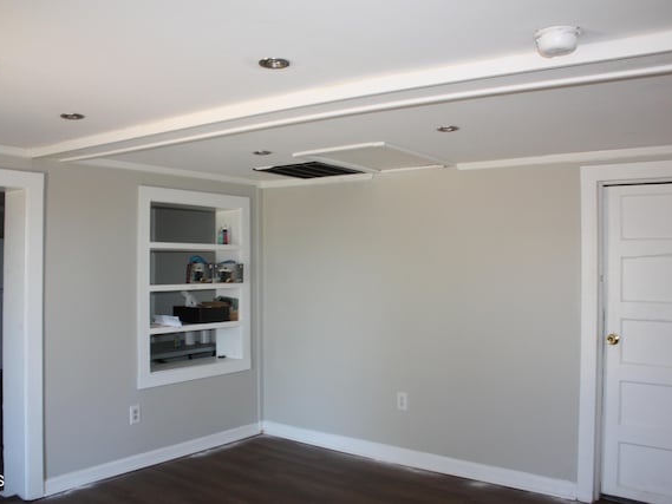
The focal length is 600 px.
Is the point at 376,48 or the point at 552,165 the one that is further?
the point at 552,165

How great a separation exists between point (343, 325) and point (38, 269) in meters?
2.12

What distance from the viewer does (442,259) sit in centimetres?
414

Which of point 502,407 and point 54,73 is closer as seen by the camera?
point 54,73

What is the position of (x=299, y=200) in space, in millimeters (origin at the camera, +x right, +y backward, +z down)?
(-294, -4871, -418)

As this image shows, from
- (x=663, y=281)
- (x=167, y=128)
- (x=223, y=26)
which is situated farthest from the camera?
(x=663, y=281)

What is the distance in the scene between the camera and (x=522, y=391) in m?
3.84

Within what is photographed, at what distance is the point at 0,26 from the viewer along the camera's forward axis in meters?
1.76

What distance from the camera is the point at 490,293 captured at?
13.0 feet

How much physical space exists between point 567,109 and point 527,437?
219 cm

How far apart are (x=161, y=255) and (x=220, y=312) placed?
1.83m

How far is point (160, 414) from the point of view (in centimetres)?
432

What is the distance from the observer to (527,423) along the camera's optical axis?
3.82 m

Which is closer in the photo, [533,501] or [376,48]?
[376,48]

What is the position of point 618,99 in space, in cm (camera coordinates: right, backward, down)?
(113, -241, -61)

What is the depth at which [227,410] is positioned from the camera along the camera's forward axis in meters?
4.77

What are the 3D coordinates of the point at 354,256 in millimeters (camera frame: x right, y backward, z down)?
(143, -4545, 35)

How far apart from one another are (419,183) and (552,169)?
899 mm

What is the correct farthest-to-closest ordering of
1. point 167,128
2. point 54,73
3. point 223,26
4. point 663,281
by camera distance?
1. point 663,281
2. point 167,128
3. point 54,73
4. point 223,26

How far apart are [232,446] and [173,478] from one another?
72 centimetres

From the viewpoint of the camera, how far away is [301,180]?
188 inches

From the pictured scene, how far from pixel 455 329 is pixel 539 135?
1.51 meters

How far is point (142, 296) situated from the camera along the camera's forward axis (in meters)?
4.20
